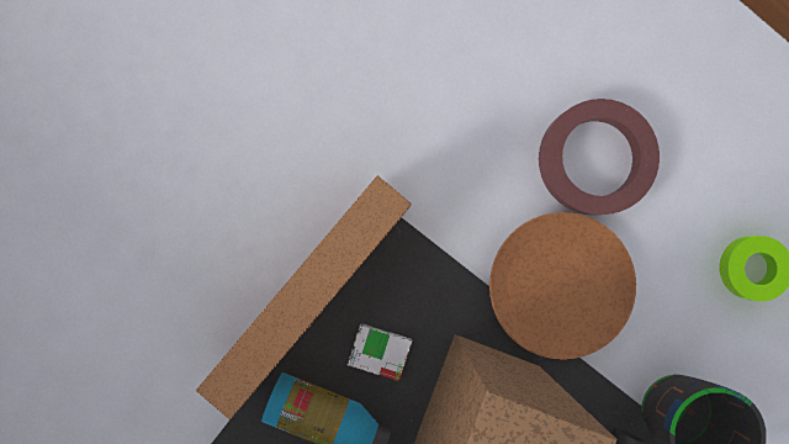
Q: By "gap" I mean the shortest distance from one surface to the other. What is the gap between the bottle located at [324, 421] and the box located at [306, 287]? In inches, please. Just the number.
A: 0.3
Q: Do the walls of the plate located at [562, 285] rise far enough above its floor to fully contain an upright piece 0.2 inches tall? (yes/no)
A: yes
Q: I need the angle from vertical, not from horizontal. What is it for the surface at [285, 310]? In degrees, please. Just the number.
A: 90
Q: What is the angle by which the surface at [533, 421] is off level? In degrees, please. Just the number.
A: 0
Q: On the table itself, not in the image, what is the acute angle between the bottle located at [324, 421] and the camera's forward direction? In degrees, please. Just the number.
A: 68
